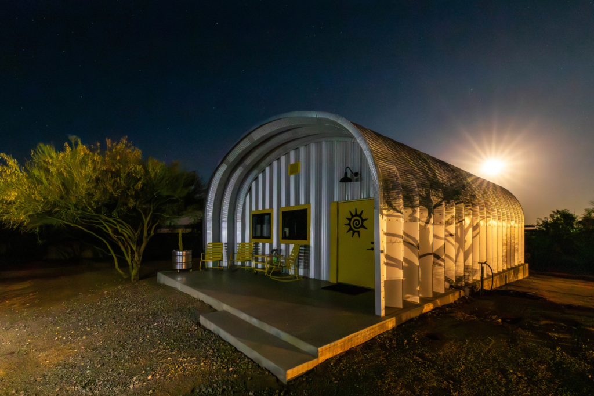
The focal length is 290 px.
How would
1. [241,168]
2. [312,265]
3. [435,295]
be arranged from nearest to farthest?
[435,295], [312,265], [241,168]

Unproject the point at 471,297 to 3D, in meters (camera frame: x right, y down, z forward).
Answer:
(4.04, 2.29, 6.77)

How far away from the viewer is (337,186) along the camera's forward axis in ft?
24.0

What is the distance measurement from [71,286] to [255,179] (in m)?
6.32

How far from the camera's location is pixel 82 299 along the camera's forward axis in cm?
697

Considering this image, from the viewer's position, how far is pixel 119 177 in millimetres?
8438

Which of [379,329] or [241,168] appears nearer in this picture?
[379,329]

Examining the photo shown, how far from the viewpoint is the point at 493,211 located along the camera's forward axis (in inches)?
338

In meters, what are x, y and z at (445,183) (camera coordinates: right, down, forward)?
(3.37, -0.32, 6.62)

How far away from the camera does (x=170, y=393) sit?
121 inches

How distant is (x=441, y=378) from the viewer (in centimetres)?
323

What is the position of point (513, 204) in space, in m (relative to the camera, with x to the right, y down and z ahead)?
(7.89, 0.22, 10.66)

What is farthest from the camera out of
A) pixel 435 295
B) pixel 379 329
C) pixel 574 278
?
pixel 574 278

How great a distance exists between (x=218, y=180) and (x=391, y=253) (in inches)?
260

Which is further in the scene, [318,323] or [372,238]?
[372,238]

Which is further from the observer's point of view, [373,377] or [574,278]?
[574,278]

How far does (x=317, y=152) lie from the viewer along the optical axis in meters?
7.84

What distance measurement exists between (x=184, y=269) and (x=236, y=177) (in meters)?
3.45

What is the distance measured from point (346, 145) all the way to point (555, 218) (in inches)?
676

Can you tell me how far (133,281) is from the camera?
8750 millimetres

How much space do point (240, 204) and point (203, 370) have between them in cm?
698

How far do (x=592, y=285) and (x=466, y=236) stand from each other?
6.72 meters

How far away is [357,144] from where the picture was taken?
22.7 ft
